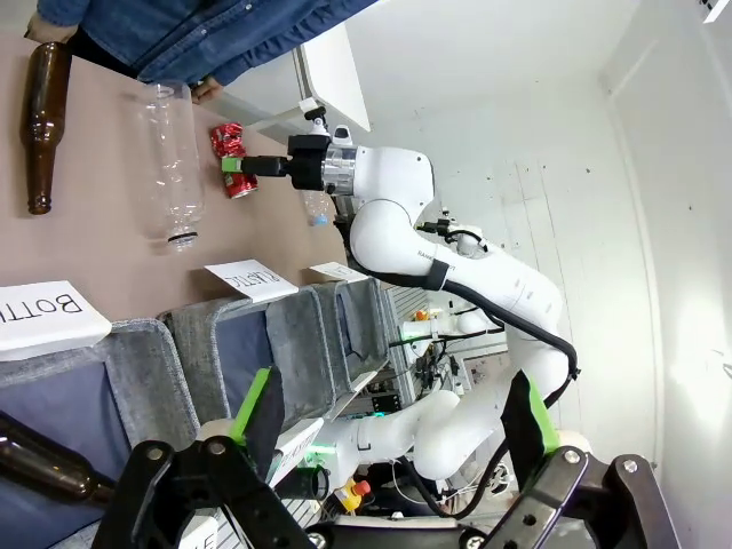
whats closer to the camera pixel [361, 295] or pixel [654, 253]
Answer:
pixel [361, 295]
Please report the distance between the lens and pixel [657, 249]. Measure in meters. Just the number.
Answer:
2.42
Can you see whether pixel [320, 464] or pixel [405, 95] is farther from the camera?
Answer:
pixel [405, 95]
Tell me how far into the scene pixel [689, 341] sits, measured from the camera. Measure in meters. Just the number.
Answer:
2.14
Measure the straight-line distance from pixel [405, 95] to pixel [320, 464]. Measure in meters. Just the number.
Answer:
2.49
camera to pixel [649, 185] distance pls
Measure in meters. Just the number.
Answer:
2.34
